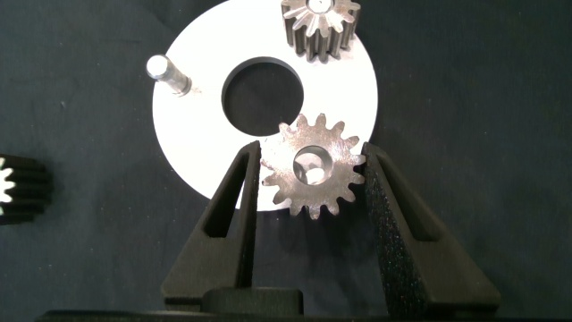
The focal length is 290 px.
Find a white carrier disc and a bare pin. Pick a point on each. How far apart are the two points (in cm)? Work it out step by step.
White carrier disc: pixel (187, 134), depth ≈ 17.7 cm
Bare pin: pixel (168, 73), depth ≈ 15.8 cm
Difference across the image ≈ 3.2 cm
Depth difference = 17.7 - 15.8 = 1.9 cm
Straight-line distance = sqrt(difference across the image^2 + depth difference^2) = sqrt(3.2^2 + 1.9^2) = 3.7 cm
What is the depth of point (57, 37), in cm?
19.9
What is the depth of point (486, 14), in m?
0.185
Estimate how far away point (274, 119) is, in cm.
18.2
